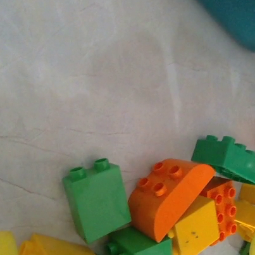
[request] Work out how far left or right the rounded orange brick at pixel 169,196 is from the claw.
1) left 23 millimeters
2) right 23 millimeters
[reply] 2
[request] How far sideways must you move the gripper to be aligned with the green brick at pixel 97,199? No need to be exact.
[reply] left 20 millimeters
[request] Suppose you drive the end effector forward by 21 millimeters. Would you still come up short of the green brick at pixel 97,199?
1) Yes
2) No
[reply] 1
